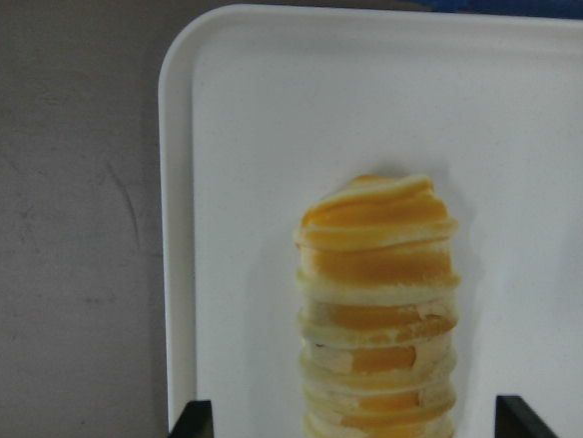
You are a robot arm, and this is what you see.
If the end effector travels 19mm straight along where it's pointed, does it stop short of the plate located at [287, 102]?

Yes

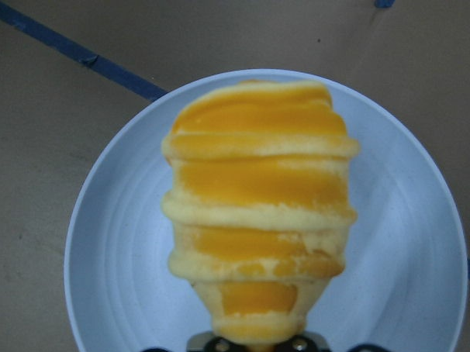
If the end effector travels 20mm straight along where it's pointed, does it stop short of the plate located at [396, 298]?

Yes

